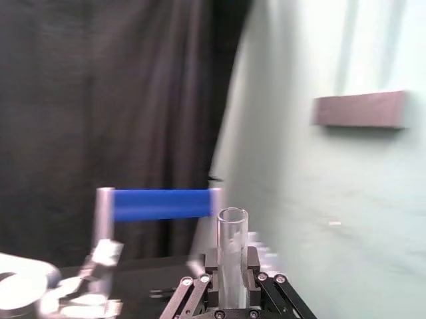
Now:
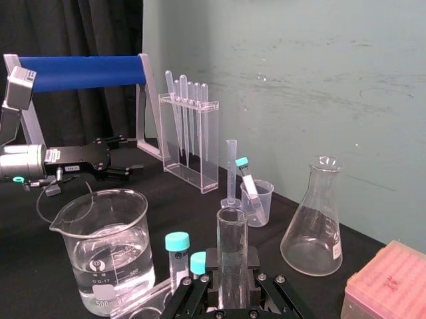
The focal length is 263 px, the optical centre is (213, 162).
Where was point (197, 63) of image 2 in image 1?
[266, 181]
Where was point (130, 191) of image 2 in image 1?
out of view
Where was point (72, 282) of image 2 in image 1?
out of view
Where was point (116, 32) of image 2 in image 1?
[197, 150]
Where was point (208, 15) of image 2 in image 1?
[284, 143]
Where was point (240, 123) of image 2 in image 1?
[302, 258]
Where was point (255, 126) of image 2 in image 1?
[319, 268]
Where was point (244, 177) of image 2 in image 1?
out of view
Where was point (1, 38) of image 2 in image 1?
[106, 139]
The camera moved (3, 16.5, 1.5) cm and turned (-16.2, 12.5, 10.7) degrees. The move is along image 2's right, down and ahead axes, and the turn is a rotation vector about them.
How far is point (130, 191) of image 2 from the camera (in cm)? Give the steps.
Match in image 1: out of view, so can't triangulate
Depth by eye ≈ 32.9 cm
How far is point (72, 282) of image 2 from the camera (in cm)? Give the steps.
Match in image 1: out of view, so can't triangulate
Depth by eye ≈ 35.2 cm
